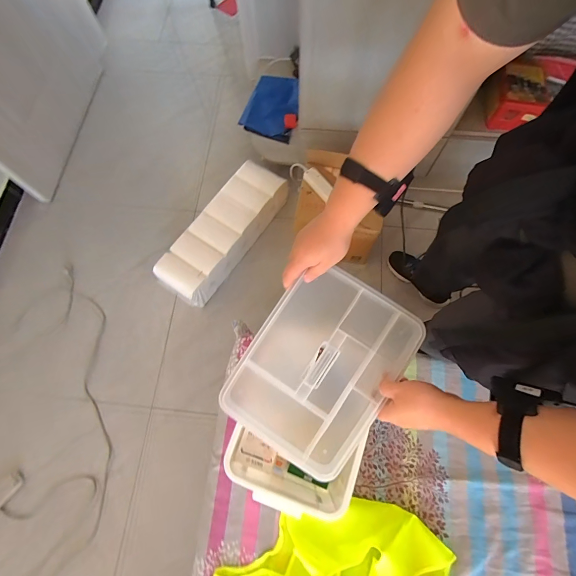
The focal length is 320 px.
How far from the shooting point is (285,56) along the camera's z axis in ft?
4.950

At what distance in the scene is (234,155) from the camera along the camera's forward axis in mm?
1443

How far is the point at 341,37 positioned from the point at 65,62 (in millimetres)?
1115

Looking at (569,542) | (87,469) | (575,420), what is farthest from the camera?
(87,469)

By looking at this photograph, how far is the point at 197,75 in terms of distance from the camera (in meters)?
1.622

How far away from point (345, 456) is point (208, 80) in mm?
1831

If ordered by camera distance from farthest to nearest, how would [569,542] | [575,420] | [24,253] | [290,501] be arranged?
[24,253], [569,542], [290,501], [575,420]

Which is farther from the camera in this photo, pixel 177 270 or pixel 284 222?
pixel 284 222

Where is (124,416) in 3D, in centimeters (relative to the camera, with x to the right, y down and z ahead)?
(-56.5, 44.3, 109.5)

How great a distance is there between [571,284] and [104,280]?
139.2 cm

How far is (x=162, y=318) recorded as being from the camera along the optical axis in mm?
1208

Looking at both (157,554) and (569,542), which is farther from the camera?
(157,554)

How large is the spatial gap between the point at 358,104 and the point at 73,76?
1177 millimetres

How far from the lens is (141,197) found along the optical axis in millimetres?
1415

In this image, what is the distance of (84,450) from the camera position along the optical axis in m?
1.071

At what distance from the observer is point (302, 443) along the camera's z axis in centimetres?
54.4

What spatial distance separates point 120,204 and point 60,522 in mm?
1162

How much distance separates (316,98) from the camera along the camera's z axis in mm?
985

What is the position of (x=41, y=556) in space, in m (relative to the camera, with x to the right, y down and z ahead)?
(-0.759, 0.829, 0.976)

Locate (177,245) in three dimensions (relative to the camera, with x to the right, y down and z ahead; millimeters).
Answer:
(-390, -151, 1112)

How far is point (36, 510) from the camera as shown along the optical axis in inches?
39.98

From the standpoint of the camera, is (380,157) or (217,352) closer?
(380,157)

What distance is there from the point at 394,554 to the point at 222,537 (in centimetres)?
34.2
